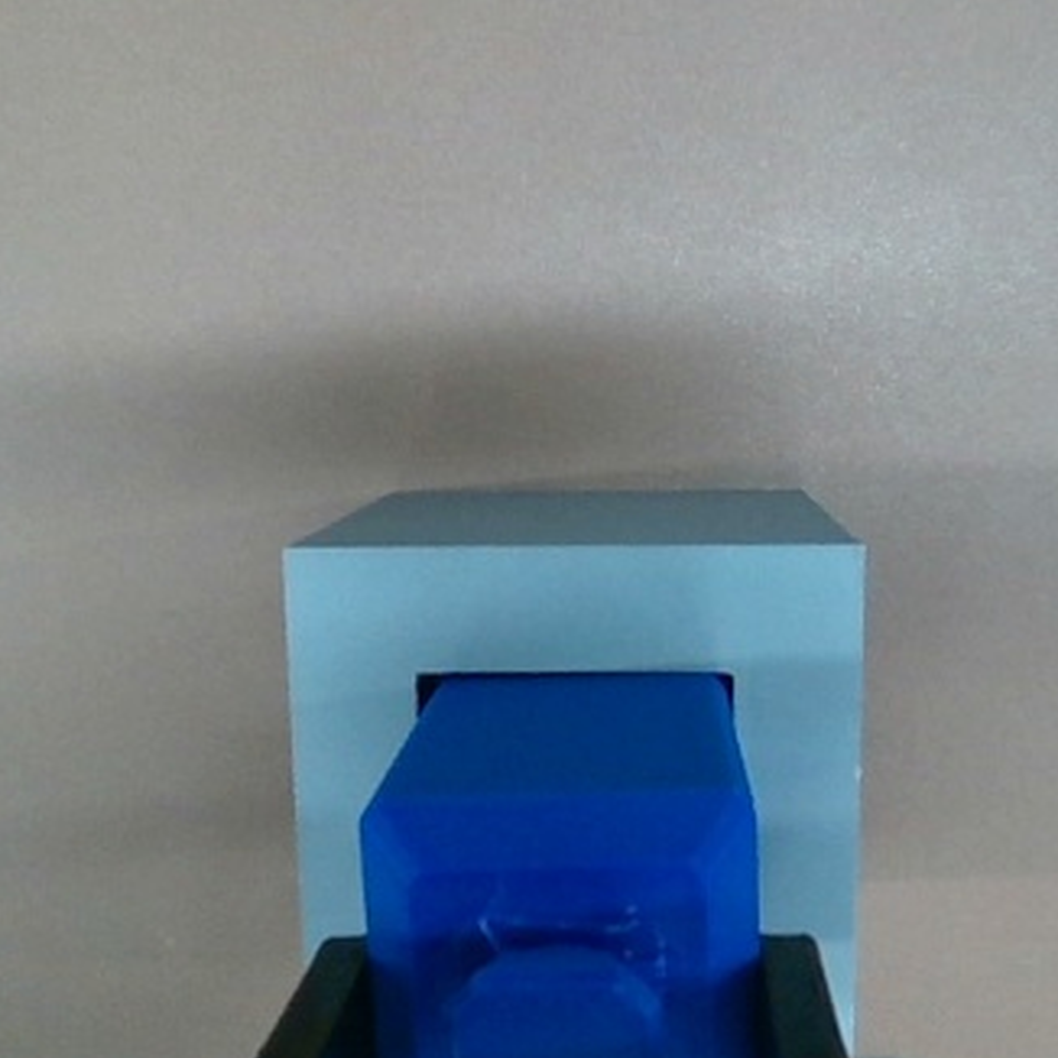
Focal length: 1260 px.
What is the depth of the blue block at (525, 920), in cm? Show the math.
Actual span ≈ 4.3 cm
Edges: (368, 920), (757, 920)
Apparent span = 757 − 368 = 389 px
Depth = focal length × actual span ÷ apparent span = 1260 × 4.3 ÷ 389 = 13.9 cm
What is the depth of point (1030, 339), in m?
0.27
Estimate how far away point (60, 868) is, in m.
0.28
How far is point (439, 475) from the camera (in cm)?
27.1
